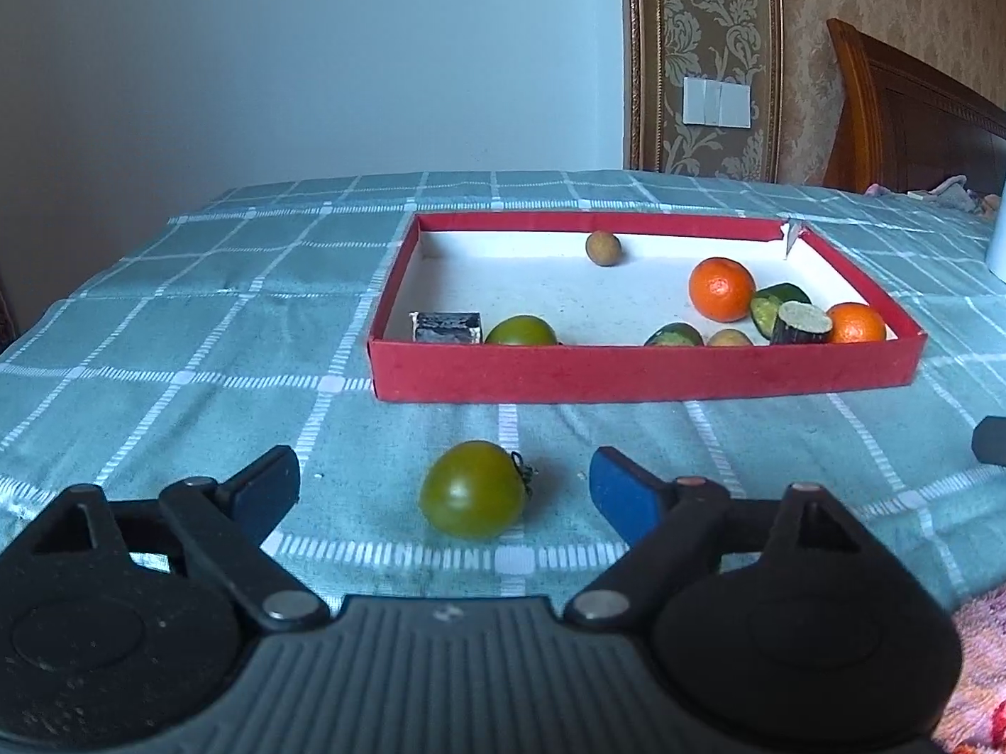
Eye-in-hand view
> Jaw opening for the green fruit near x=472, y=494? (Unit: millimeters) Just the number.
32
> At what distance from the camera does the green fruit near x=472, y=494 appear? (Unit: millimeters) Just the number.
160
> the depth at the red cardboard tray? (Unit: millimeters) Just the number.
380
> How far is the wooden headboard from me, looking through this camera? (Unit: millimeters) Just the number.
865
